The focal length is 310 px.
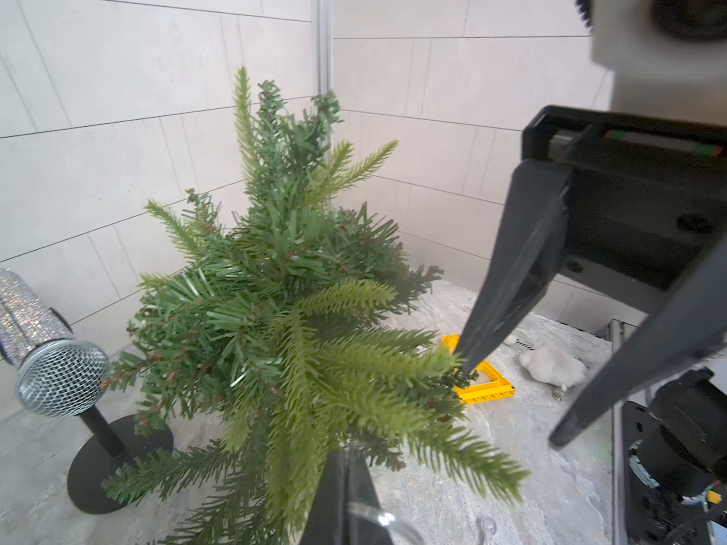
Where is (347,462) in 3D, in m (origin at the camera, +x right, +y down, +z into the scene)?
(-0.005, 0.050, 0.083)

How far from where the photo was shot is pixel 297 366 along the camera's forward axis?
0.162m

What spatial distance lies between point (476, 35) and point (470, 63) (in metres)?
0.039

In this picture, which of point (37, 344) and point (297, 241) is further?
point (37, 344)

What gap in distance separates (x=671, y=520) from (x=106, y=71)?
87.6cm

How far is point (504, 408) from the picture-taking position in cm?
46.1

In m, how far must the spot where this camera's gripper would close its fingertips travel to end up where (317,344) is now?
0.089

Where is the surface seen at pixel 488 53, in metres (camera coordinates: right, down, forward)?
(0.220, -0.363, 0.570)

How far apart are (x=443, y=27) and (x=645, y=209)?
627 millimetres

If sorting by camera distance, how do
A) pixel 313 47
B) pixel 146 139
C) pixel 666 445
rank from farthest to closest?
pixel 313 47 > pixel 146 139 > pixel 666 445

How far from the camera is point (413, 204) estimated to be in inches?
30.31

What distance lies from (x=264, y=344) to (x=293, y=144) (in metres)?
0.110

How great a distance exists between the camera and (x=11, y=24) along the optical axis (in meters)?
0.333

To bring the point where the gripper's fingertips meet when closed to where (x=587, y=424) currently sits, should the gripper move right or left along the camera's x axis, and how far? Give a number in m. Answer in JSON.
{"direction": "right", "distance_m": 0.082}

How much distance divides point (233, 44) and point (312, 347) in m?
0.606

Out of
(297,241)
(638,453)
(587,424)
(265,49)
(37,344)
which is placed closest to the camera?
(587,424)

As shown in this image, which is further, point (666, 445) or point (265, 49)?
point (265, 49)

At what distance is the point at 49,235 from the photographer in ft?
1.341

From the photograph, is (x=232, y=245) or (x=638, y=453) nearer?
(x=232, y=245)

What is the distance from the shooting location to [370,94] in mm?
714

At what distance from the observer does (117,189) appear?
1.516 feet

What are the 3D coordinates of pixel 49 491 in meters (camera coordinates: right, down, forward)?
(-0.376, 0.245, 0.333)

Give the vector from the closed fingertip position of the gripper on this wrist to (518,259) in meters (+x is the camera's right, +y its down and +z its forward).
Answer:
(0.067, -0.059, 0.033)

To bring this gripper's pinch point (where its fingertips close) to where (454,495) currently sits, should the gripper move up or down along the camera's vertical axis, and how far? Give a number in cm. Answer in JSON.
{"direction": "down", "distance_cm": 19.7}

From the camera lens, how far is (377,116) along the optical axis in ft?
2.382

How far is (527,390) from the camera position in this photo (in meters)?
0.490

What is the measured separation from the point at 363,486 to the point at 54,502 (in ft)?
1.588
